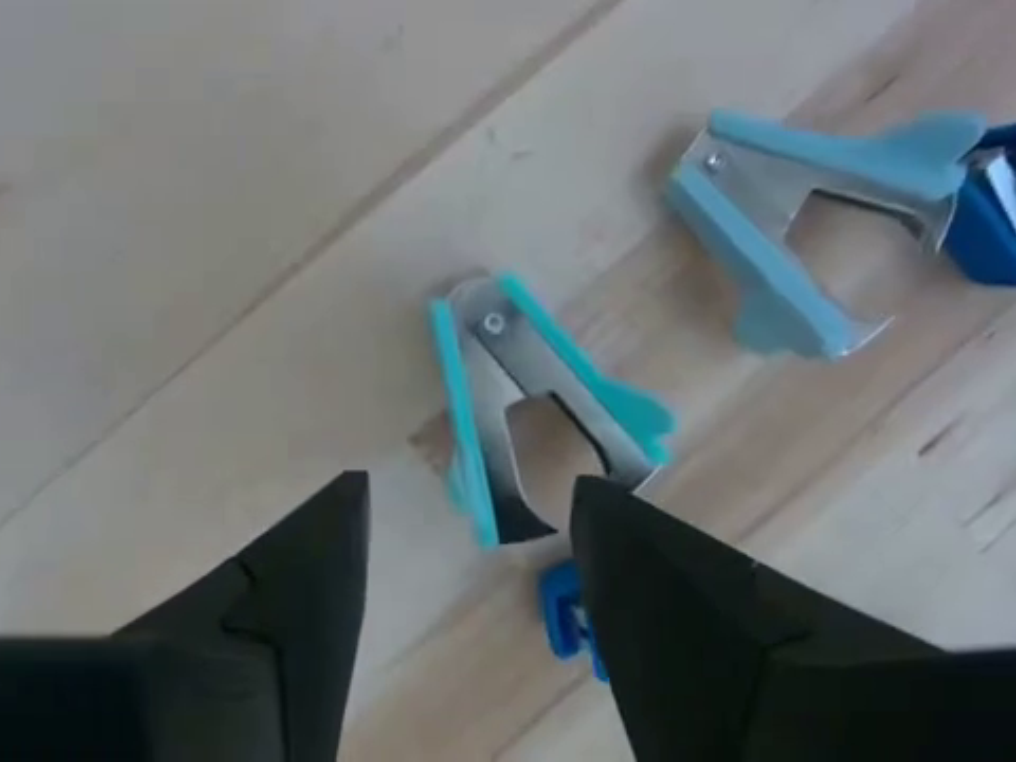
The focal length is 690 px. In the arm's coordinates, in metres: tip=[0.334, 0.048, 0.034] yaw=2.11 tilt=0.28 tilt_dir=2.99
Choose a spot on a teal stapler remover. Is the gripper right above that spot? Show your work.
Teal stapler remover: pixel (534, 413)
Where the gripper would land: (417, 437)
Offset right in the picture ~ 0.027 m
Offset up in the picture ~ 0.005 m
Picture right, in the arm's axes = (cos(yaw), sin(yaw)) = (cos(2.11), sin(2.11)) = (-0.513, 0.858)
Picture up, in the arm's axes = (-sin(yaw), cos(yaw)) = (-0.858, -0.513)
Move = offset right * picture right + offset up * picture up = 0.027 * (-0.513, 0.858) + 0.005 * (-0.858, -0.513) = (-0.018, 0.021) m
Goal = tip + move = (0.334, 0.048) + (-0.018, 0.021) = (0.316, 0.069) m
Distance to move = sqrt((-0.018)**2 + 0.021**2) = 0.028 m
Lined up (within 0.02 m)? 0.028 >= 0.02, so no
